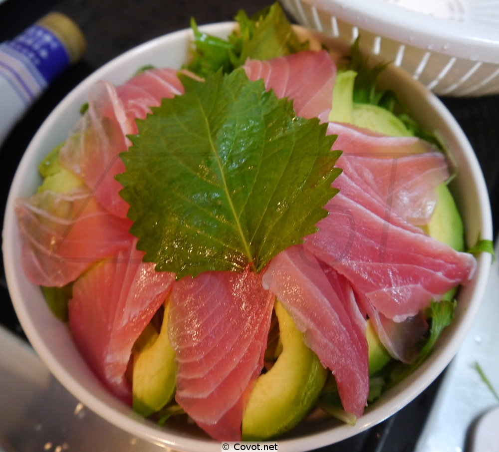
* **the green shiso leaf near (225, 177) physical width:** 81mm
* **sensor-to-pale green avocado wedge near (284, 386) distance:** 219mm
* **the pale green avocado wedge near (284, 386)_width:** 23mm
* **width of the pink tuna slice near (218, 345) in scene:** 35mm
